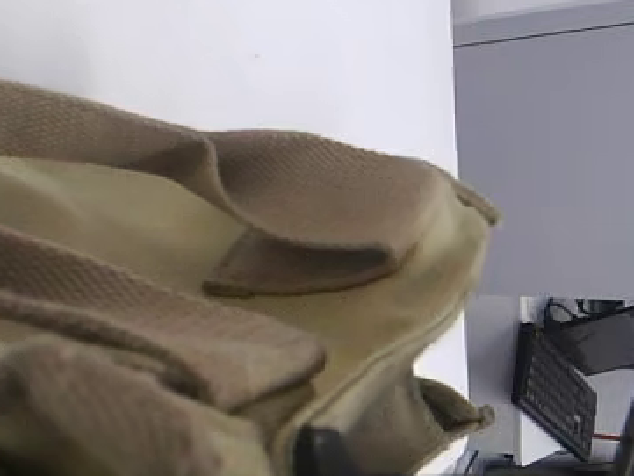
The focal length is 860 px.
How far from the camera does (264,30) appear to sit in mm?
441

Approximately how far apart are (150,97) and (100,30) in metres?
0.036

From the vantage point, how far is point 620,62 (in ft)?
3.350

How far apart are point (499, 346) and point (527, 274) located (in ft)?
0.453

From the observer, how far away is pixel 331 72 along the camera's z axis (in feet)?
1.630

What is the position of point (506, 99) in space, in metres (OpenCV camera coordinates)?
(0.230, -0.169, 1.084)

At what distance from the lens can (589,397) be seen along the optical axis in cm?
147.2

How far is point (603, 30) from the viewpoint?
3.355 feet

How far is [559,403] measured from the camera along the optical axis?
1344 mm

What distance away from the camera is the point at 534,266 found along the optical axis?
1122 millimetres

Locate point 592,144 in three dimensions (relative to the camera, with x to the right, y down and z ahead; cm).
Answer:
(32.3, -10.9, 105.2)

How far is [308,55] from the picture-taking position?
0.477 metres

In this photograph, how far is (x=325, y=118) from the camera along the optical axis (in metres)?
0.492

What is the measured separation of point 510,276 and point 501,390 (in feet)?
0.616

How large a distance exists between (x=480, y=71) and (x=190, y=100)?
762 millimetres

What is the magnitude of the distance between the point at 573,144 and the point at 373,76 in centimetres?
58.6

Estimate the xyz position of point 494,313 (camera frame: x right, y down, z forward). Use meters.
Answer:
(0.241, 0.104, 1.202)
